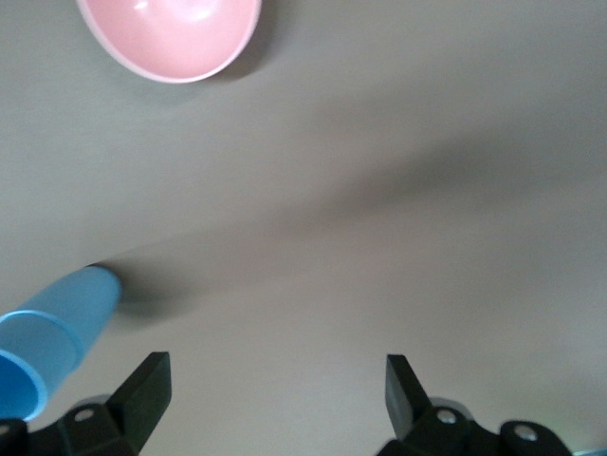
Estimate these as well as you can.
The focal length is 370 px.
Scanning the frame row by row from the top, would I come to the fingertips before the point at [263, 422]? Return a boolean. True
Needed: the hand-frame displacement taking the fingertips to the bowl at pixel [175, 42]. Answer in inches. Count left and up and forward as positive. (4.0, 8.0, 7.0)
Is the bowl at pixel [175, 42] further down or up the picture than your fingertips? Up
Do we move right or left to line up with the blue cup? left
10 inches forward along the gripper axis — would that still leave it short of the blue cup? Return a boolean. False
